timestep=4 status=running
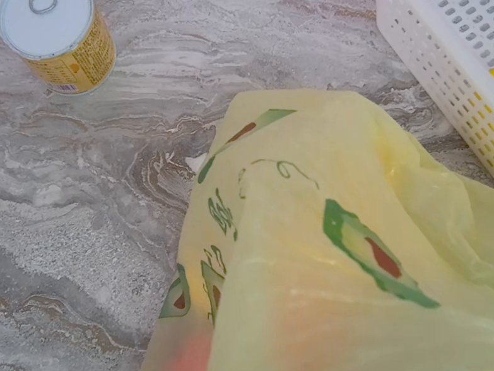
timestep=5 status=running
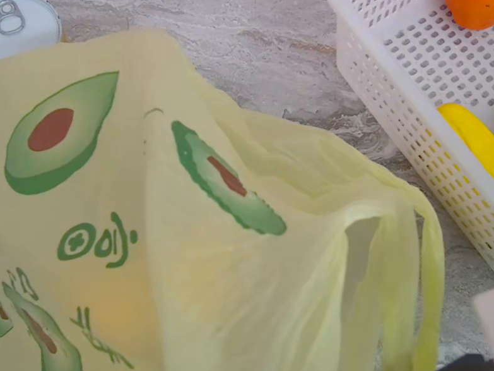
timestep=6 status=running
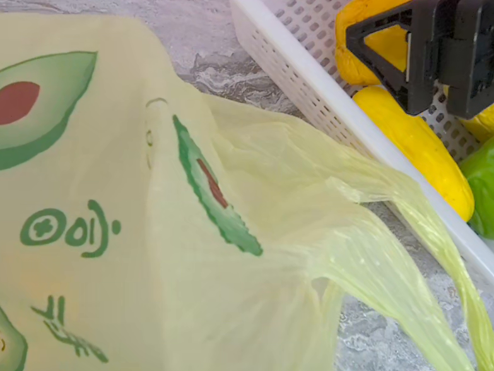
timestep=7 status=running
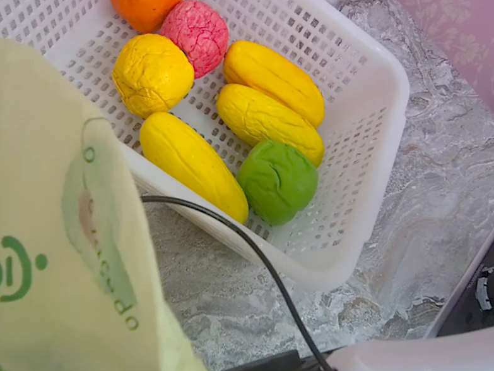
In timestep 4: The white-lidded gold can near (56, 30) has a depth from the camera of 32.3 cm.
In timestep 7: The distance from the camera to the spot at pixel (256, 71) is 44.5 cm.
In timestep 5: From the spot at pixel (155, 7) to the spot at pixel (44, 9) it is 11.5 cm.
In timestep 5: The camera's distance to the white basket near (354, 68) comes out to 37.6 cm.
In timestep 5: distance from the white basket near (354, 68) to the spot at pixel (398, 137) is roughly 6.8 cm
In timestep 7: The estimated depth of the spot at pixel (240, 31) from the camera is 47.9 cm.
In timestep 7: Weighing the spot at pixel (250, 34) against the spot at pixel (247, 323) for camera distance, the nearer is the spot at pixel (247, 323).
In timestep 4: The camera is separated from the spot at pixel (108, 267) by 33.9 cm.
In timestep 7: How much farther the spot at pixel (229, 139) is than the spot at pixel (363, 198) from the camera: 8.9 cm.
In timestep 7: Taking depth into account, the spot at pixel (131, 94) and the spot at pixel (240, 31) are 15.7 cm apart.
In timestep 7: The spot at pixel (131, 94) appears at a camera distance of 39.0 cm.
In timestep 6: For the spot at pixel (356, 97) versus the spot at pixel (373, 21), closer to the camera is the spot at pixel (373, 21).
